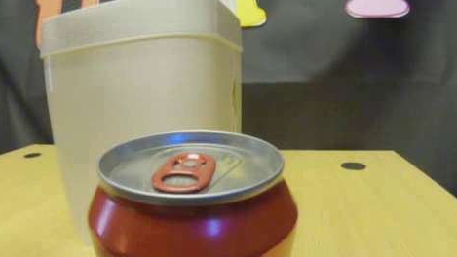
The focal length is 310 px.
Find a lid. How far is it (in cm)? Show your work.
Pixel: (191, 167)
Edges: (98, 168), (282, 168)
Apparent size = 282 - 98 = 184 px
Actual size ~ 5.6 cm
Depth = focal length * actual size / apparent size = 310 * 5.6 / 184 = 9.4 cm
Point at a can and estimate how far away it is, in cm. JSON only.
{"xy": [191, 206], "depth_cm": 7.6}
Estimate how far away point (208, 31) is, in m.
0.264
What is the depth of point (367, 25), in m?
0.612
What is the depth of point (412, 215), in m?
0.351
